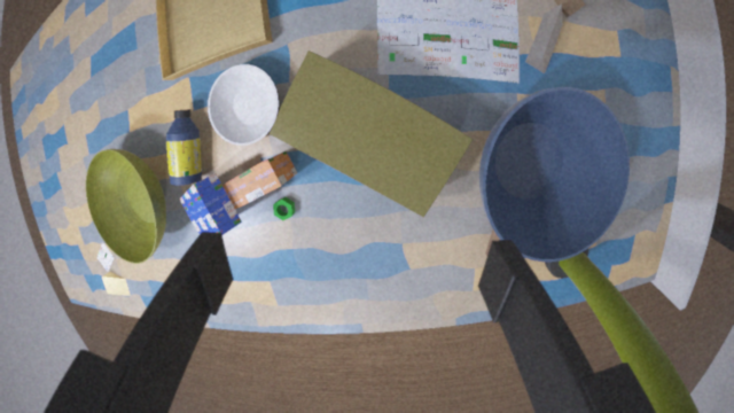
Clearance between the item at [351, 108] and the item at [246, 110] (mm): 16 millimetres
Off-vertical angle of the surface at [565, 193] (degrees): 35°
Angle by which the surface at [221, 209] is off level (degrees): 56°
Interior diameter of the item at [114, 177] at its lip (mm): 224 millimetres
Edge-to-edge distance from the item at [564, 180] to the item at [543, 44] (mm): 51 millimetres
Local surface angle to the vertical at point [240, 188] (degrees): 90°
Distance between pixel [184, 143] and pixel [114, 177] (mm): 254 millimetres
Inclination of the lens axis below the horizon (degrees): 70°
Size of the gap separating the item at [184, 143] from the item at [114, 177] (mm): 29 millimetres
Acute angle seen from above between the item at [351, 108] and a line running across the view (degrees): 28°
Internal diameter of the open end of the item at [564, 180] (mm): 217 millimetres
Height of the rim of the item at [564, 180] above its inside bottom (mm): 111 millimetres
